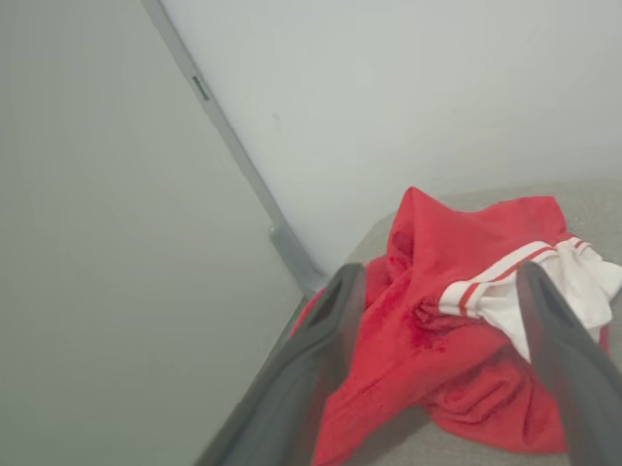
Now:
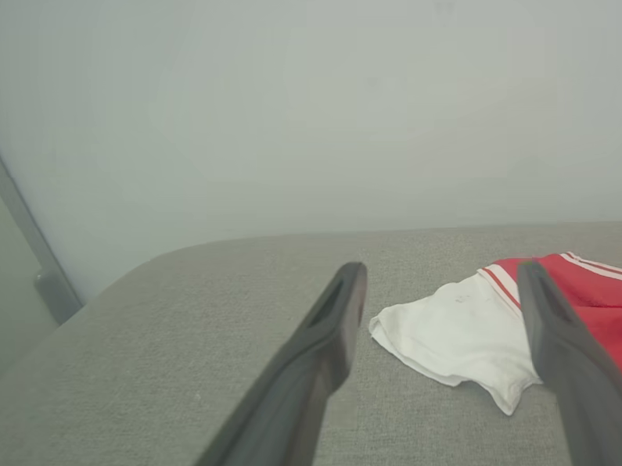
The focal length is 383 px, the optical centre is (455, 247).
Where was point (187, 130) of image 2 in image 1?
[395, 73]
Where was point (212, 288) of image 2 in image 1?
hidden
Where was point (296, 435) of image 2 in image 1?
on the gripper
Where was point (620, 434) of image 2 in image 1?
on the gripper
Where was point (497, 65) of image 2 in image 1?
out of view
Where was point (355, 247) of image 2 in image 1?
out of view
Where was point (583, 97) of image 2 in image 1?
out of view
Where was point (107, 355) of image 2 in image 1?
hidden
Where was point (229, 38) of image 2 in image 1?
out of view
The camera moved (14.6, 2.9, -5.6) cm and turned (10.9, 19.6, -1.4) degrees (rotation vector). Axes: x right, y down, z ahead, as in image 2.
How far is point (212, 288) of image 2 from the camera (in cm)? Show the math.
Same point in image 1: hidden, so can't triangulate
Depth by eye: about 36.8 cm
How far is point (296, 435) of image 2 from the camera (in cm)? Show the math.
Same point in image 1: it moves with the camera, so can't triangulate
Depth by eye: about 6.5 cm
